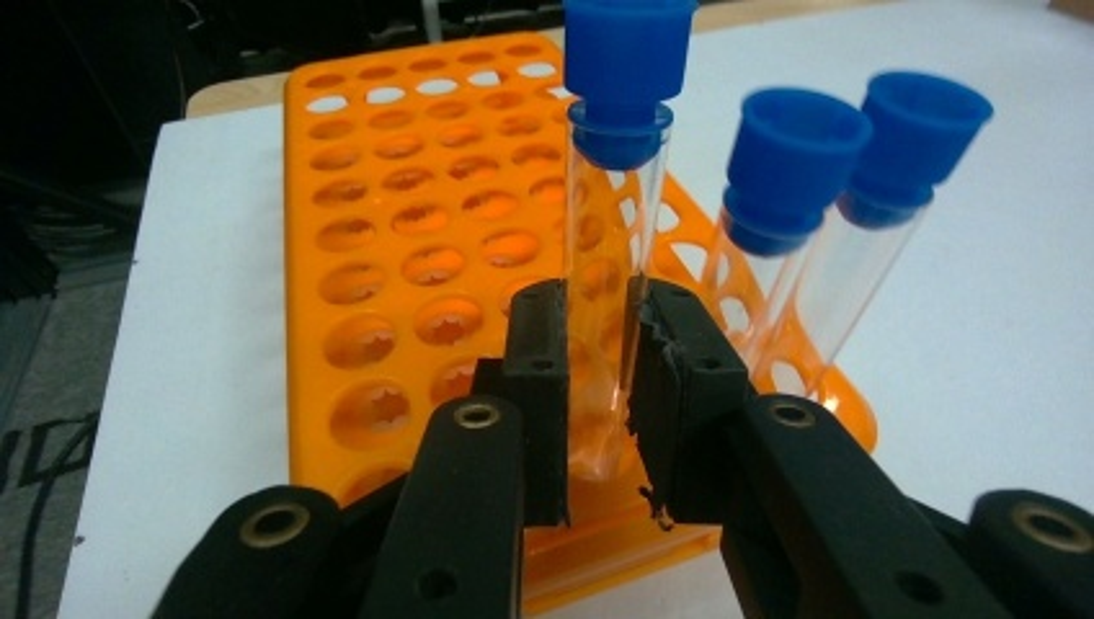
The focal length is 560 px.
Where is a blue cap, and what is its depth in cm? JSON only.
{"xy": [803, 135], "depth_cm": 7.3}
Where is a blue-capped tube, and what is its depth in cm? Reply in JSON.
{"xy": [927, 114], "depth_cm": 8.0}
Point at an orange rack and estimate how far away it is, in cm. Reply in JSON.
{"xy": [427, 125], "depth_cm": 21.5}
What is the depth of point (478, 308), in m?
0.149
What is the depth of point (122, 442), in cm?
17.7
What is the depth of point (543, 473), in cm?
8.2
